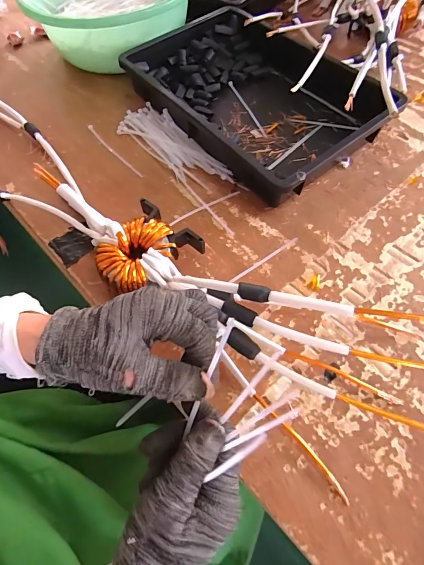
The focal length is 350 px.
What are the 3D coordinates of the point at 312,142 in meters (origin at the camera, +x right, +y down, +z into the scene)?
(0.149, -0.213, 0.508)

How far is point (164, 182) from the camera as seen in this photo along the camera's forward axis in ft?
1.55

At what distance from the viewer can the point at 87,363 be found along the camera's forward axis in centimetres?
22.9

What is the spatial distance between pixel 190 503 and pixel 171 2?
622 mm

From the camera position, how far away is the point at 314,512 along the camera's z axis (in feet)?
1.04

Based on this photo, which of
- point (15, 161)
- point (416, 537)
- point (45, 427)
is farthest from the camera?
point (15, 161)

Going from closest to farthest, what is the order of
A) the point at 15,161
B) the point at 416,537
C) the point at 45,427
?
the point at 416,537, the point at 45,427, the point at 15,161

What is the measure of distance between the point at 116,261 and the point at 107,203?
0.14 metres

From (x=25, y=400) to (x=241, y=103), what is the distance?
0.54 meters

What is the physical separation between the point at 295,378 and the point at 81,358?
17.4 cm

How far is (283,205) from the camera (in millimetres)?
455

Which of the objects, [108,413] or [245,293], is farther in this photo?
[108,413]

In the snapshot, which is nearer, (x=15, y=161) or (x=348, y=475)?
(x=348, y=475)

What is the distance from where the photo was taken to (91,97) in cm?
55.8

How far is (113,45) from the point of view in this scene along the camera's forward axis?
0.51 metres

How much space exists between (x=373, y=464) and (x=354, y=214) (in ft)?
0.90

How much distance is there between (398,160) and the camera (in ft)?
1.61

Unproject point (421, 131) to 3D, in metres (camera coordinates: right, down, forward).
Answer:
(0.310, -0.228, 0.516)

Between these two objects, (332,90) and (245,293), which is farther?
(332,90)

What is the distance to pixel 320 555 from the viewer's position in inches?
12.04

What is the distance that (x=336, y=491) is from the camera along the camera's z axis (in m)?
0.32

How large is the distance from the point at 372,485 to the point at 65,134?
584 millimetres

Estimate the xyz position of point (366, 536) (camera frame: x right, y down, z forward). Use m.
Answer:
(0.121, 0.199, 0.311)
